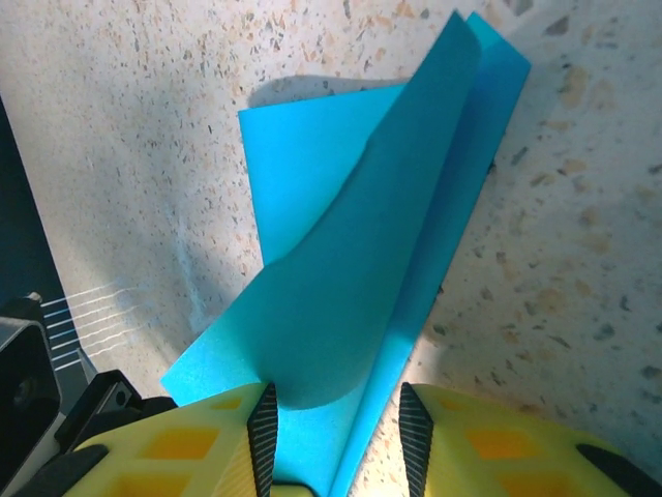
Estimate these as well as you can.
(1) How far is the point at (106, 391) from where the picture was taken? [inches] Roughly is fine. Just the number.
Solution: 7
(2) Which is closer to the camera if you compare the point at (0, 339) and the point at (555, 217)?
Solution: point at (555, 217)
(3) Measure how far the point at (627, 304) and the point at (47, 221) are from each other. [inches] Roughly is fine. Just the number.
Solution: 23
